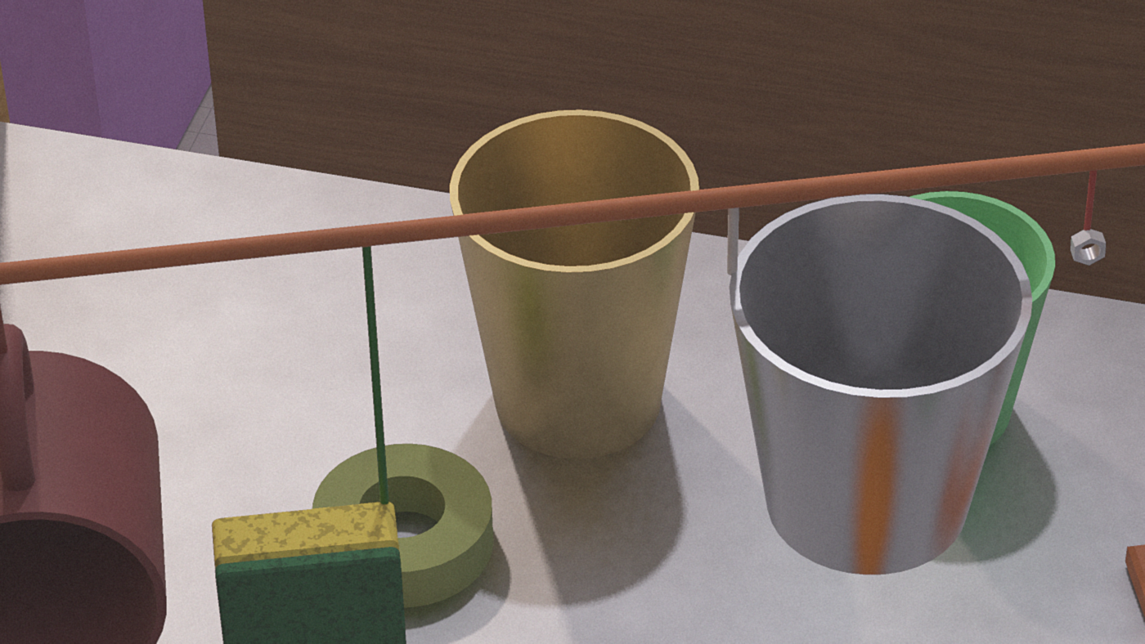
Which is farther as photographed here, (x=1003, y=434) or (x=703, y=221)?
(x=703, y=221)

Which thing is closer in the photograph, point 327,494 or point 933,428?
point 933,428

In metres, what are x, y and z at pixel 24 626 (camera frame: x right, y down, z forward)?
(-0.174, 0.097, 1.131)

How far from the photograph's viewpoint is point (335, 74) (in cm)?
183.9

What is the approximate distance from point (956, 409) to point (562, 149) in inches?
13.22

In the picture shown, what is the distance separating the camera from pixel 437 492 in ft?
4.352

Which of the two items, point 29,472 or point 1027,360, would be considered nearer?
point 29,472

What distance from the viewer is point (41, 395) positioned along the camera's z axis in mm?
1102

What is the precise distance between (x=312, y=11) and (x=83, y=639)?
0.737 meters

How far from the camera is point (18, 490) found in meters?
1.066

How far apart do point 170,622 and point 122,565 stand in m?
0.167

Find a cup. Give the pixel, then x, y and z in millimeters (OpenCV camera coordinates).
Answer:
(575, 322), at (1, 0, 1301)

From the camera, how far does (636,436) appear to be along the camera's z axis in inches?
53.81

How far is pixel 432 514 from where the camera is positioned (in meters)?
1.339

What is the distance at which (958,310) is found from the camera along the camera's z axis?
1.112 meters

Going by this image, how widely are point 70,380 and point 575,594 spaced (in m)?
0.266

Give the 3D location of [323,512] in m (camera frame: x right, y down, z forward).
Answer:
(-0.078, 0.060, 1.123)

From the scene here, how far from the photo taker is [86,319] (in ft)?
4.674

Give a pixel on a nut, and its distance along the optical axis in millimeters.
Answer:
(1090, 252), 1095 millimeters
